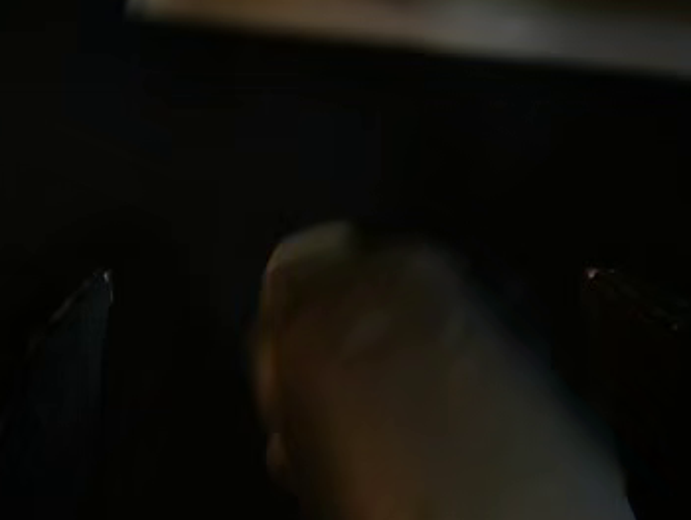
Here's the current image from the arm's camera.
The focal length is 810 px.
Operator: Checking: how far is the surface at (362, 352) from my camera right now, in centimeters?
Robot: 16.7
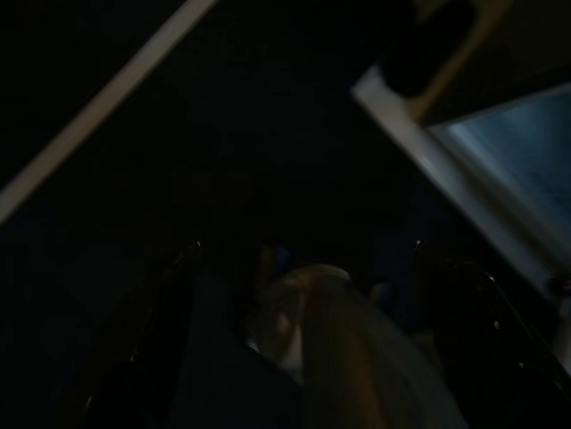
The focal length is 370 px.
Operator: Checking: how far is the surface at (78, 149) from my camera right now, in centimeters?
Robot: 64.0
